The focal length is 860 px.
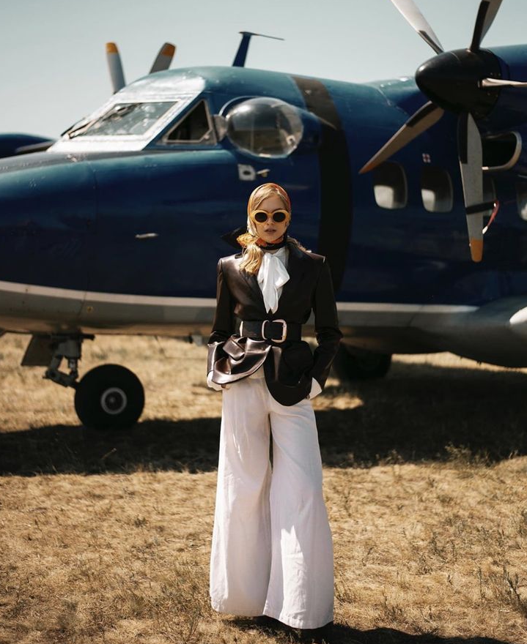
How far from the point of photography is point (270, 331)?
14.7ft

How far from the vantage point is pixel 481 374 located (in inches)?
594

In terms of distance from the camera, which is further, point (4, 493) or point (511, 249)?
point (511, 249)

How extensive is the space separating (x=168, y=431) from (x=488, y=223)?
4.30 metres

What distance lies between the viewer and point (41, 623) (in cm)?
467

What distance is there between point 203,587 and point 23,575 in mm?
1158

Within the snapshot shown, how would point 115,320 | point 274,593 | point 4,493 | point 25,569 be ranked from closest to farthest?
1. point 274,593
2. point 25,569
3. point 4,493
4. point 115,320

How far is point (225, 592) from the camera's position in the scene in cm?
446

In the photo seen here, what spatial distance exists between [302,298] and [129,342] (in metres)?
14.2

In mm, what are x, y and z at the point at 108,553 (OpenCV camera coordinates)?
(-1050, 1576, 5812)

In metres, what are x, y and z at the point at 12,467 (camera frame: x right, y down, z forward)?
(-2.34, 1.36, 7.97)

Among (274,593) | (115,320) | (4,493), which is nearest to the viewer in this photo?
(274,593)

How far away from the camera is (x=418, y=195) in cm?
973

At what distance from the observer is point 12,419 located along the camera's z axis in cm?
999

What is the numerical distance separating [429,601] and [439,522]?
158 cm

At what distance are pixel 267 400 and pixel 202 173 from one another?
4.58 meters

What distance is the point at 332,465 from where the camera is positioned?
825 cm

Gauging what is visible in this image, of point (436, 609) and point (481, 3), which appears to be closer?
point (436, 609)

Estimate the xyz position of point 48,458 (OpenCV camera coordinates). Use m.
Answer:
(-2.07, 1.31, 8.20)

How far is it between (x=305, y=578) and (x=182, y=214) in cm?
487

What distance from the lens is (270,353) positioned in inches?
174

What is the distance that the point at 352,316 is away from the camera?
934 centimetres
